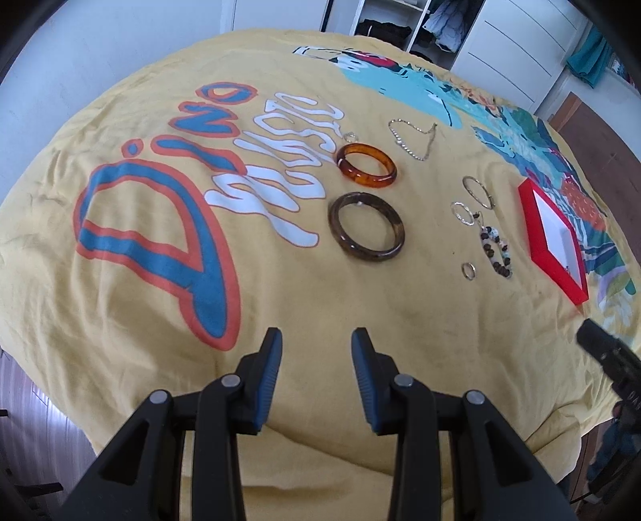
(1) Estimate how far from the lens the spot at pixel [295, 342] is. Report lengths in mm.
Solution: 161mm
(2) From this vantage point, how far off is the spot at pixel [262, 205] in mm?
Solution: 198mm
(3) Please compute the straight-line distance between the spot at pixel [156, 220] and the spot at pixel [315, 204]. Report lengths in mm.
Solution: 144mm
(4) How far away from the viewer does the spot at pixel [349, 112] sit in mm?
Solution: 331mm
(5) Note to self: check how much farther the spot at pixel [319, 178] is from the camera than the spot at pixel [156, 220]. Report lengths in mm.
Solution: 59mm
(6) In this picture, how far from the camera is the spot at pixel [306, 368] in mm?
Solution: 155mm
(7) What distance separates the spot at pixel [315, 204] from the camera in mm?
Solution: 219mm
